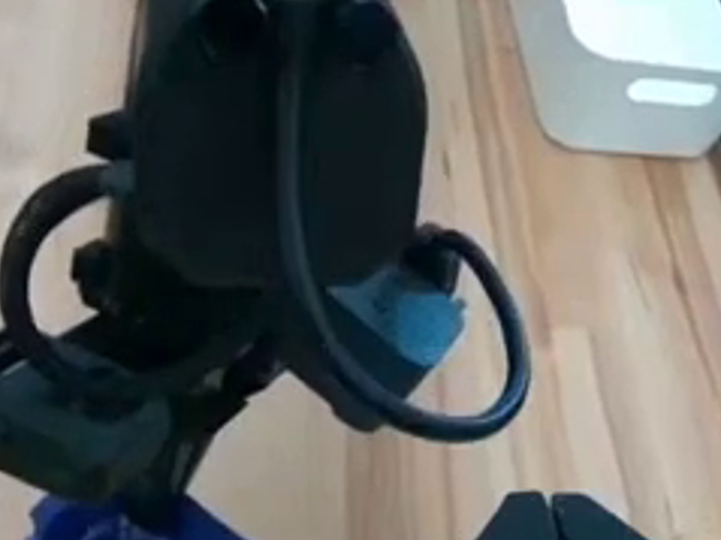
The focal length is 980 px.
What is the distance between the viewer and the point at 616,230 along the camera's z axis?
596 millimetres

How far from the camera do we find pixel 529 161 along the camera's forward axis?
621 millimetres

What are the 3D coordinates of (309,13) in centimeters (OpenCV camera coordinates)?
(-0.9, -4.7, 18.7)

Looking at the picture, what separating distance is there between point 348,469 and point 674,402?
0.189 m

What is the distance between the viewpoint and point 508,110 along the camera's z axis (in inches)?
25.52

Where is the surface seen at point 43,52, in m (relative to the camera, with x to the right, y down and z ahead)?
(-0.183, -0.125, 0.607)

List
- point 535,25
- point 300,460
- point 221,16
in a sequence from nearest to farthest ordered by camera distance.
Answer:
point 221,16
point 300,460
point 535,25

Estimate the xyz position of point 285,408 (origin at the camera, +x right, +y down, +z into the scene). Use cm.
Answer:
(-3.6, 6.9, 48.1)

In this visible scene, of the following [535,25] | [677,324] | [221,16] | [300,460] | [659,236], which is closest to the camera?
[221,16]

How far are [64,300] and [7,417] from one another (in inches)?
10.55

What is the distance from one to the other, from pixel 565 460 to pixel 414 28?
13.11 inches

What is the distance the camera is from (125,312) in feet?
0.951

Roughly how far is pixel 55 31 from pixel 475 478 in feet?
1.214

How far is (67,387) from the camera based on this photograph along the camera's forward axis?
0.253m

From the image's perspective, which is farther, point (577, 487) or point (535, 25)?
point (535, 25)

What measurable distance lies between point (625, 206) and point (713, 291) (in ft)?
0.253

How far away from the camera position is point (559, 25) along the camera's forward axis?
1.978ft

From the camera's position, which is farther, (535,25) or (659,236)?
(535,25)

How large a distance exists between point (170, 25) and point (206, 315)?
0.353 ft

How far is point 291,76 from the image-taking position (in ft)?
0.625

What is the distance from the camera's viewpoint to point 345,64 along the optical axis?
19.2 cm

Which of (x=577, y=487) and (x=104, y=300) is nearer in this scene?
(x=104, y=300)

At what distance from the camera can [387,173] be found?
0.204 metres
